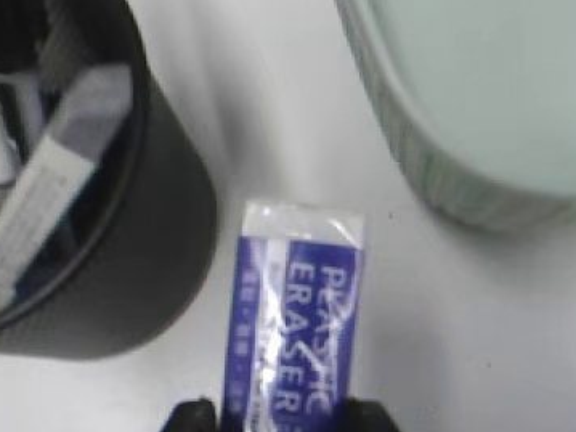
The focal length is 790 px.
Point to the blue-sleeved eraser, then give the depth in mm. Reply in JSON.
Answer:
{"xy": [292, 344], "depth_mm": 119}

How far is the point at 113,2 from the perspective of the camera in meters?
0.143

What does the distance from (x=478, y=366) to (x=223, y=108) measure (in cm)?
10.7

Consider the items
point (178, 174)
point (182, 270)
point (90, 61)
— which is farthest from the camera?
point (182, 270)

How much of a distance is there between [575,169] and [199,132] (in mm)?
110

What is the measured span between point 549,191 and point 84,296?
85 mm

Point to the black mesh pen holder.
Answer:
(133, 262)

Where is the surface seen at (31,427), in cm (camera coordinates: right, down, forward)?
(-7.5, 6.1, 22.5)

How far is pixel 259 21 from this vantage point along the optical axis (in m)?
0.246

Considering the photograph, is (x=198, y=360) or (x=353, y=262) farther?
(x=198, y=360)

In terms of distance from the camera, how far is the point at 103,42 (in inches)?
5.78

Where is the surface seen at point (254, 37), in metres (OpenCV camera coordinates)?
(-0.010, -0.055, 0.246)

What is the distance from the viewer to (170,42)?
0.809 feet

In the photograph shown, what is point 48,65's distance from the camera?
15.4 centimetres

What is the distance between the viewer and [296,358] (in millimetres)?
118

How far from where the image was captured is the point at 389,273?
0.230 metres

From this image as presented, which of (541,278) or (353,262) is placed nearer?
(353,262)

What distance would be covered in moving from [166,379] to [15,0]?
12.2cm

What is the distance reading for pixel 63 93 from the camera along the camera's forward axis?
0.505ft
